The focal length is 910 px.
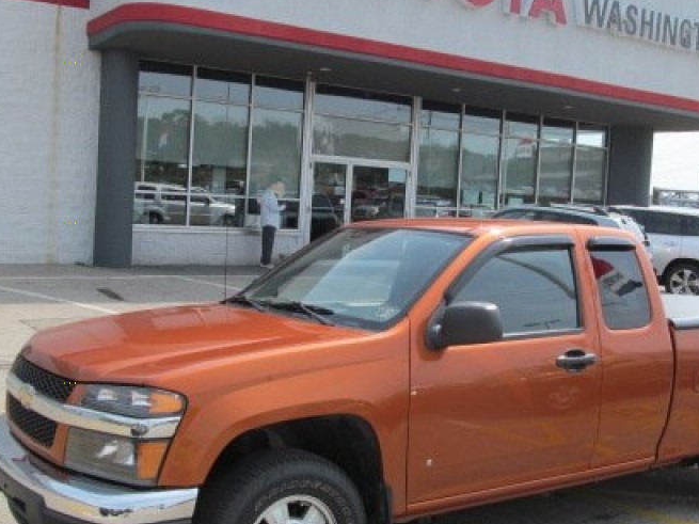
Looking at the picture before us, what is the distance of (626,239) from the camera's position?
5.13 m

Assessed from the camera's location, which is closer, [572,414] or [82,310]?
[572,414]

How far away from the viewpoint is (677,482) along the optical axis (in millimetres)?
6093

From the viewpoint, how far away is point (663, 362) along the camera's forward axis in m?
4.90

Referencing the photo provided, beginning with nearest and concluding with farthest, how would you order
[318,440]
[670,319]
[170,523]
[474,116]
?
[170,523], [318,440], [670,319], [474,116]

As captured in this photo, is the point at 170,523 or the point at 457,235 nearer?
the point at 170,523

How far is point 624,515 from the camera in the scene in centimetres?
533

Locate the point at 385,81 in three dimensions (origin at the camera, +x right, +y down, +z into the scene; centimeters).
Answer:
(76, -376, 1897)

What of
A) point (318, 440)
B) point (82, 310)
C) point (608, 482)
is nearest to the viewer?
point (318, 440)

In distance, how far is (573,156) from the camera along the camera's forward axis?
23.8 meters

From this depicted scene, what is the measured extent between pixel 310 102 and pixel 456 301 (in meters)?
15.3

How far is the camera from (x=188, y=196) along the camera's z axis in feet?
58.8

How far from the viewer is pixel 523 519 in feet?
17.1

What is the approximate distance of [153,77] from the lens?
17.4m

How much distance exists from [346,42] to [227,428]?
13448 mm

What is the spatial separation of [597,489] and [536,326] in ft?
6.29

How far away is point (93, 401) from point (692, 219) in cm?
1756

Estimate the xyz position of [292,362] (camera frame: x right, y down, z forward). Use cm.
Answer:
(-23, 41, 372)

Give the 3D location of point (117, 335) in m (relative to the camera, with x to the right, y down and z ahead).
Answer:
(-1.03, 0.33, 4.13)

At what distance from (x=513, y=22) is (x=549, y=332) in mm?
14894

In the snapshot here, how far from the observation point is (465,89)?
1938cm

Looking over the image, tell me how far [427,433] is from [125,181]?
1332cm

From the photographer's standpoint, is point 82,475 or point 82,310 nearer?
point 82,475
